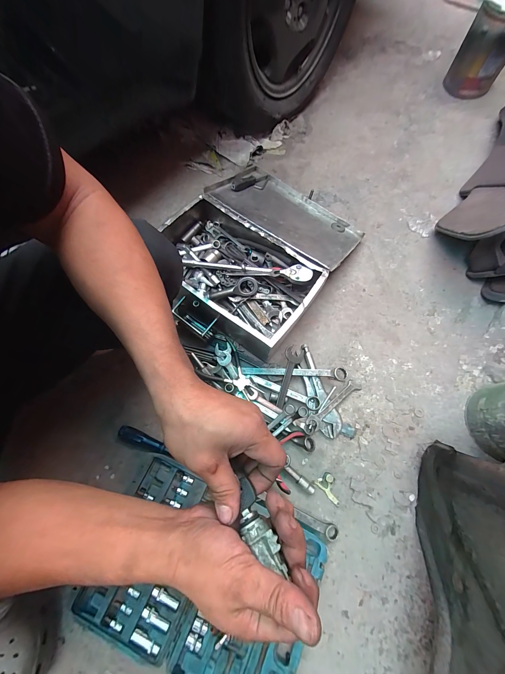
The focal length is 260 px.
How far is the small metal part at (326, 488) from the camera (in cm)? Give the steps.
Edge pixels: (314, 480), (339, 506)
Actual size ≈ 7.3 cm
Apparent size = sqrt((339 - 314)^2 + (506 - 480)^2) = 36 px
Depth = focal length * actual size / apparent size = 260 * 7.3 / 36 = 52.7 cm
